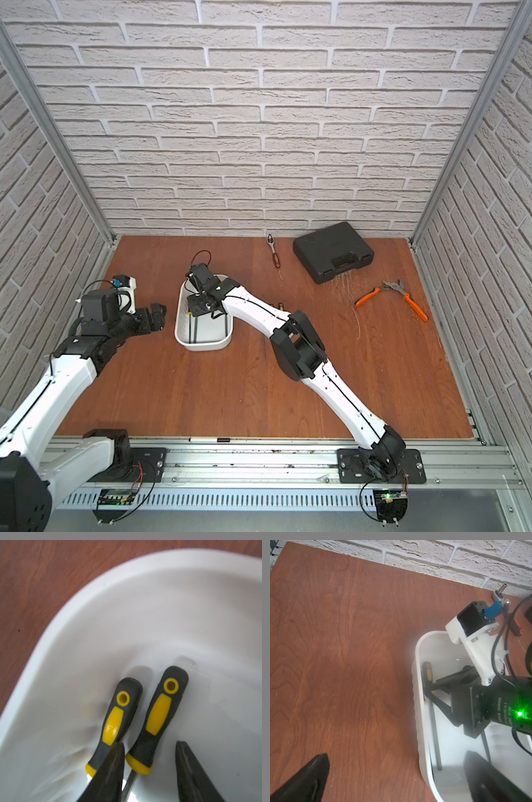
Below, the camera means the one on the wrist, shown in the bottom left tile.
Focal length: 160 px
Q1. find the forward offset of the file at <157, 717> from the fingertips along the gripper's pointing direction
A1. The file at <157, 717>: 0.5 centimetres.

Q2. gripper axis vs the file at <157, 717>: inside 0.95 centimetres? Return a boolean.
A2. False

